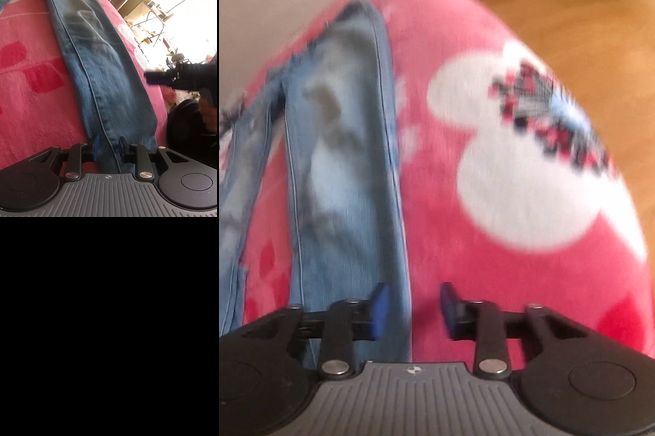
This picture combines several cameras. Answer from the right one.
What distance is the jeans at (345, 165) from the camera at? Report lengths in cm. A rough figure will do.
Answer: About 25 centimetres.
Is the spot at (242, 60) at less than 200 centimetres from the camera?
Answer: Yes.
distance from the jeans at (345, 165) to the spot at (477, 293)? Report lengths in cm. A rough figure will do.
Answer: About 18 centimetres.
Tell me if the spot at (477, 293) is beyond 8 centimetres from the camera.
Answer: Yes.
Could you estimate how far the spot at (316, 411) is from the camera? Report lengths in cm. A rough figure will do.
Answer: About 4 centimetres.
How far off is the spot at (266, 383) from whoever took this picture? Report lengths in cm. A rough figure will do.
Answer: About 4 centimetres.
